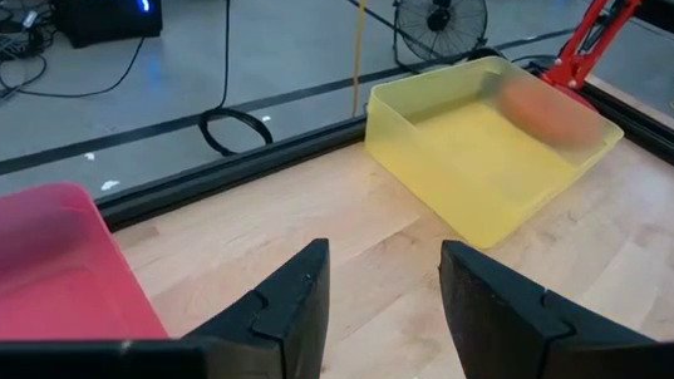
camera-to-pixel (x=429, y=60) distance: 2.54 m
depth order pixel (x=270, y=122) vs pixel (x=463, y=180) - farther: pixel (x=270, y=122)
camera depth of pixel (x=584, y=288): 0.36 m
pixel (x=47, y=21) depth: 1.98 m
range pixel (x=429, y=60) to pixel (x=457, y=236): 2.38 m
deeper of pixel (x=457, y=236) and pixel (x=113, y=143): pixel (x=113, y=143)
